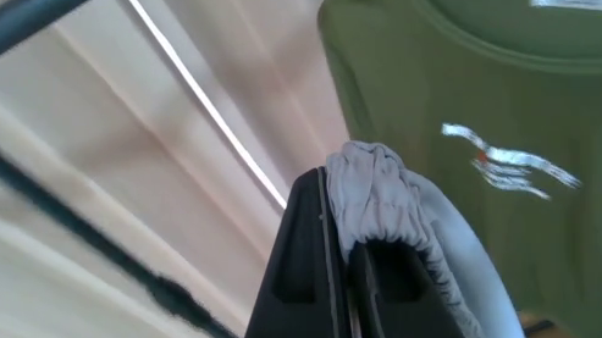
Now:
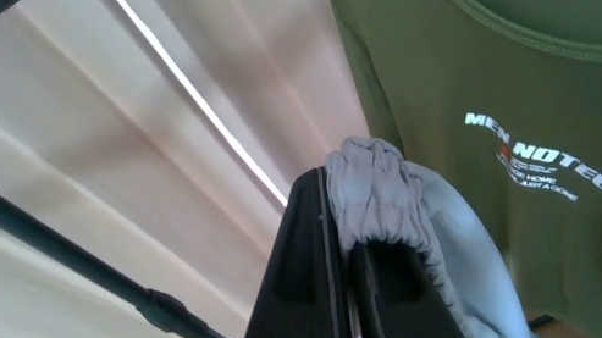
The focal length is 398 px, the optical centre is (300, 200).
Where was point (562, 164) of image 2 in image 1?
[533, 165]
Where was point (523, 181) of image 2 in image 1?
[498, 184]
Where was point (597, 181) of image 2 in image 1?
[566, 180]
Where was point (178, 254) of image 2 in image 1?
[181, 252]
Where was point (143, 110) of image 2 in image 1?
[155, 114]
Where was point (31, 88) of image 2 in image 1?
[54, 90]
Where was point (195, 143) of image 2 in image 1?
[203, 146]
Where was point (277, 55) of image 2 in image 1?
[281, 67]
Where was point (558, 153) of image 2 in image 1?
[529, 155]
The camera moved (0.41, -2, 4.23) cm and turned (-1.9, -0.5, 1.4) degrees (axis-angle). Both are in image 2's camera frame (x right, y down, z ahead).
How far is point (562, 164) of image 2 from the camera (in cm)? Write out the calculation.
Match in image 1: (533, 165)
Lens distortion: small
Without the rotation = (533, 165) rotated by (1.9, 0.5, -1.4) degrees = (537, 146)
Disparity in x = 537 − 562 = -25 px
Pixels from centre = 537 − 300 = 237 px
Depth = (focal length × move right − pixels from centre × move ahead) / disparity = (398 × 0.41 − 237 × 4.23) / (-25) = (163.18 − 1002.51) / (-25) = -839.33 / (-25) = 33.6 cm
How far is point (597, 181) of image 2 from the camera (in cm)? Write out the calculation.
Match in image 1: (566, 180)
Lens distortion: too large to triangulate
Depth ≈ 32.8 cm
